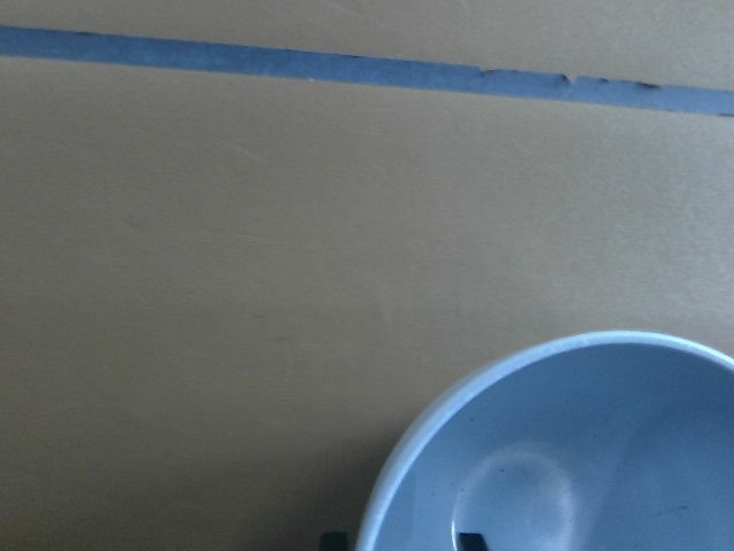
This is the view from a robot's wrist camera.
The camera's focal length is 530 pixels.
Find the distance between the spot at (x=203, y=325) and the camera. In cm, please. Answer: 16.9 centimeters
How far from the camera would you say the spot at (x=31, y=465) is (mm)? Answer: 155 millimeters
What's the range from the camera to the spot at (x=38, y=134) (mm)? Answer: 165 millimeters
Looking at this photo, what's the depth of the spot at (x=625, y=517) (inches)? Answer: 6.9 inches
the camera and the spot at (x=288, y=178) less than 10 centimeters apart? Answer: nope
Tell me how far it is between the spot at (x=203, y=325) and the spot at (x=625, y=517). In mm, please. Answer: 151 millimeters
